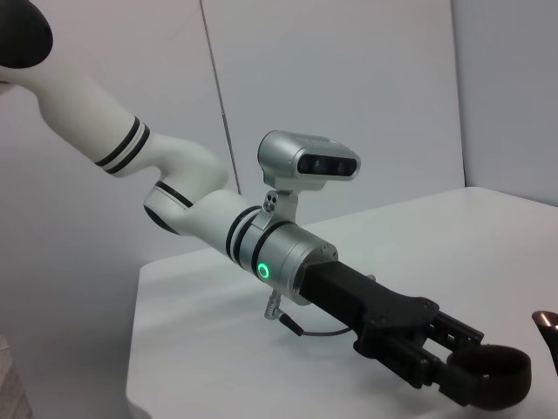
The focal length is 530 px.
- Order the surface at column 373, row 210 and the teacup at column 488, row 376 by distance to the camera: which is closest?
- The teacup at column 488, row 376
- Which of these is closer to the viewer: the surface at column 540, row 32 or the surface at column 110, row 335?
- The surface at column 540, row 32
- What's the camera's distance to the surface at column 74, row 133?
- 484 millimeters
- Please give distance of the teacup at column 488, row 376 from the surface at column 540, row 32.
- 553 millimeters
